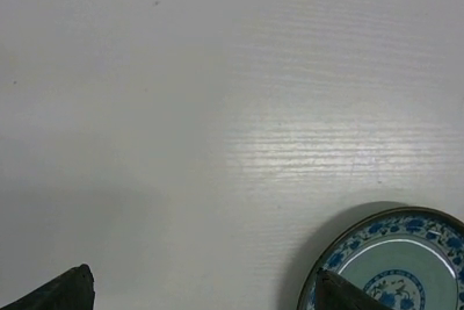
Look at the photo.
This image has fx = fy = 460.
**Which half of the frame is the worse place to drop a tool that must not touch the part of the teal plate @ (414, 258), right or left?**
right

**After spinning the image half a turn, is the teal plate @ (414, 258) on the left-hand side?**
yes

